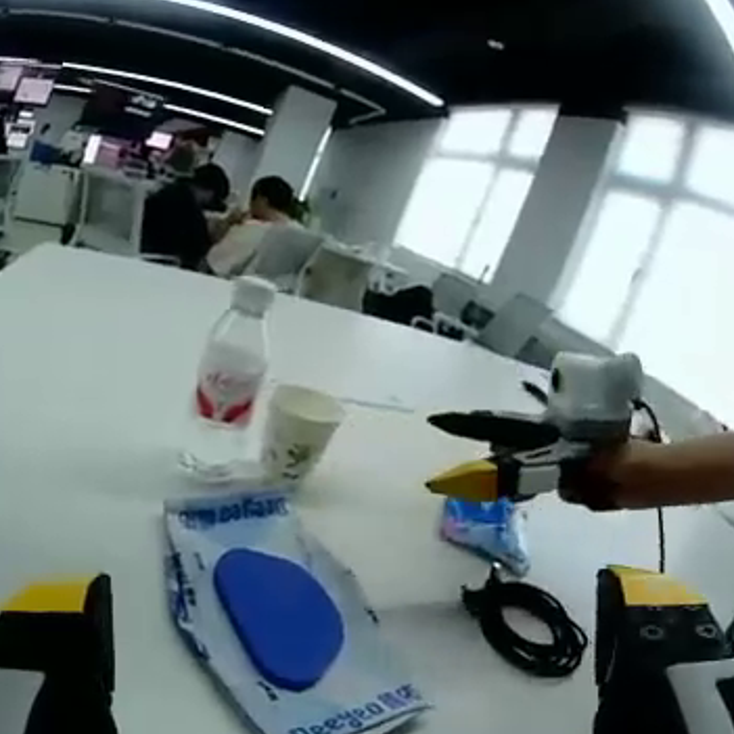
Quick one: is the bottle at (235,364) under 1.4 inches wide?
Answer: No.
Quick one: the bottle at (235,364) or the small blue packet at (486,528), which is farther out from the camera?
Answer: The small blue packet.
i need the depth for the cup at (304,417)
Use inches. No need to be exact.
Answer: Approximately 16 inches.
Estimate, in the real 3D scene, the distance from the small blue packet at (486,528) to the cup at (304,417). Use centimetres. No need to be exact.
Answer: Approximately 21 centimetres.
